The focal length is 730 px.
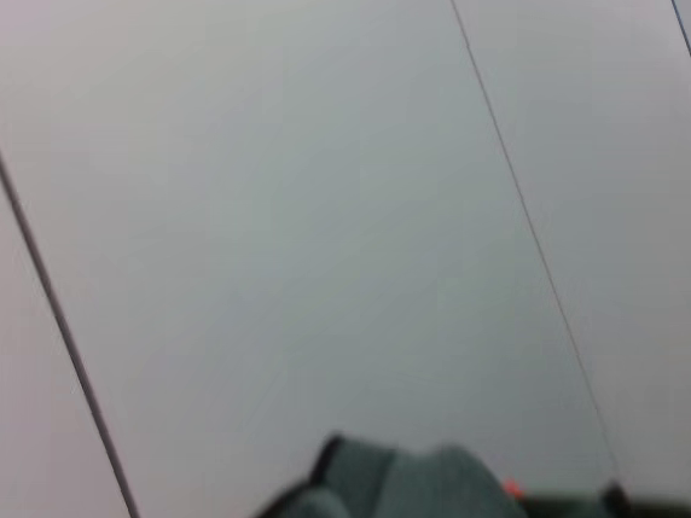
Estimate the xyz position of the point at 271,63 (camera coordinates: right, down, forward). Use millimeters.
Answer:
(-45, -119, 448)

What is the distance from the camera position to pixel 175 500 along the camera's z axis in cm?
35.6

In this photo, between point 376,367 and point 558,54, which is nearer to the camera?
point 376,367

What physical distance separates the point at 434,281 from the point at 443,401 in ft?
0.263

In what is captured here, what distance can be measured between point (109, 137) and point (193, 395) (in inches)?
5.39

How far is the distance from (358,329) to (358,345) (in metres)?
0.010

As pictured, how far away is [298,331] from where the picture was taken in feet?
1.384

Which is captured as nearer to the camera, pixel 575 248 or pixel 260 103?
pixel 260 103

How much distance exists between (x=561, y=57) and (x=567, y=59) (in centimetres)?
1.0

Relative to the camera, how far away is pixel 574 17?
2.253ft

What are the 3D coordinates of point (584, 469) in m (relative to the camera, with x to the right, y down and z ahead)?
(0.183, 0.161, 0.567)

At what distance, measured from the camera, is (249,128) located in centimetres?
42.8

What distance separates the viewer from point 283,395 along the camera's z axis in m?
0.407

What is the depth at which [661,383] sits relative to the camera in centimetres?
65.5

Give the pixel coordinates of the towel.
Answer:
(434, 499)

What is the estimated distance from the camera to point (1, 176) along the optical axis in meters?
0.332

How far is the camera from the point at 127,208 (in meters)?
0.371

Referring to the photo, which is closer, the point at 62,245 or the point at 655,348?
the point at 62,245
